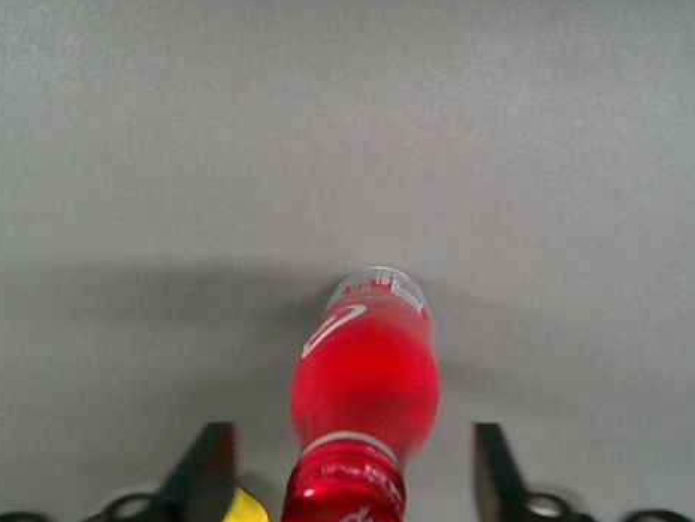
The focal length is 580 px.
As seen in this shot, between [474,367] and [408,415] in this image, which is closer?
[408,415]

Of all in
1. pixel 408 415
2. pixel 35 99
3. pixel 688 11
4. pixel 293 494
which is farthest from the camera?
pixel 35 99

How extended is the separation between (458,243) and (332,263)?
65mm

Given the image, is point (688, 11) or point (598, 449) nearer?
point (688, 11)

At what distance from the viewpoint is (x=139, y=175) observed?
29.9 cm

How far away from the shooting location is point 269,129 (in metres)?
0.291

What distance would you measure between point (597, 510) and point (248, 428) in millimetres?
196

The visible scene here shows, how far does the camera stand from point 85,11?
28.8 centimetres

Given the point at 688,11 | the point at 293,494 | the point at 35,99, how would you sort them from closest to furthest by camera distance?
the point at 293,494
the point at 688,11
the point at 35,99

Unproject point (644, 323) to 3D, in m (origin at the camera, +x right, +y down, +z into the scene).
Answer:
(0.155, 0.033, 0.291)

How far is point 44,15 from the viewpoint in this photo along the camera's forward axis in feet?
0.953

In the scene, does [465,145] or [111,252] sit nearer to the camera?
[465,145]

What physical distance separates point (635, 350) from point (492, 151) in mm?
129

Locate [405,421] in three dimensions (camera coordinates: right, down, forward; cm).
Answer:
(1.6, 4.3, 15.5)

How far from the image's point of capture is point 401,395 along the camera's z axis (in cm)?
16.0

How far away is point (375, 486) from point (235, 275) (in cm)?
19.6

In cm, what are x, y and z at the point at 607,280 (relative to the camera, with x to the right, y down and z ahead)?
(13.4, 1.0, 28.9)

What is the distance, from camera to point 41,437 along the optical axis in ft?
1.072

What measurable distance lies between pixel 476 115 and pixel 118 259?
0.649 feet

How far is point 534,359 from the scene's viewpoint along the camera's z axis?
299mm

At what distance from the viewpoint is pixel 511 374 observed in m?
0.301

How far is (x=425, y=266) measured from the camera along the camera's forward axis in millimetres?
295

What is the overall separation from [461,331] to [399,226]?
0.209ft
